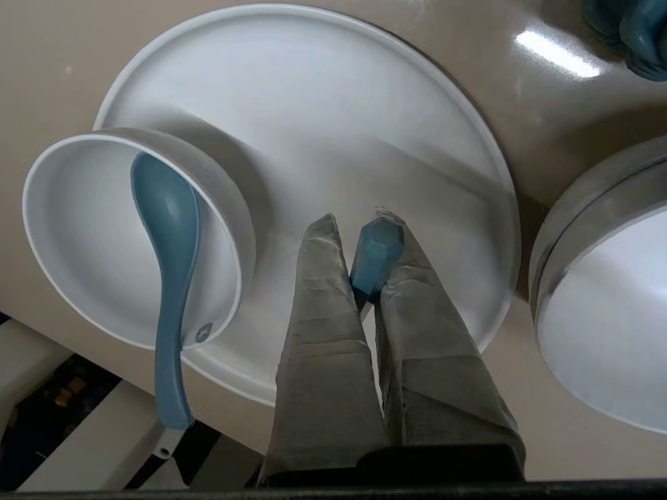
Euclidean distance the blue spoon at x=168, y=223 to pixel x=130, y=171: 3.4 cm
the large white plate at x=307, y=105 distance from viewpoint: 22.2 cm
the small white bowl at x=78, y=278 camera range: 24.8 cm
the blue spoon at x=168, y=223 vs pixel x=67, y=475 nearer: The blue spoon at x=168, y=223
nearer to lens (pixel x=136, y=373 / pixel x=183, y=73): Pixel x=183, y=73
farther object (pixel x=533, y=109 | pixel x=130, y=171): Pixel x=130, y=171
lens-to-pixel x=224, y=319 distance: 22.3 cm
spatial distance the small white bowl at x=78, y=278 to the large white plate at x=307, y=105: 16.0 cm
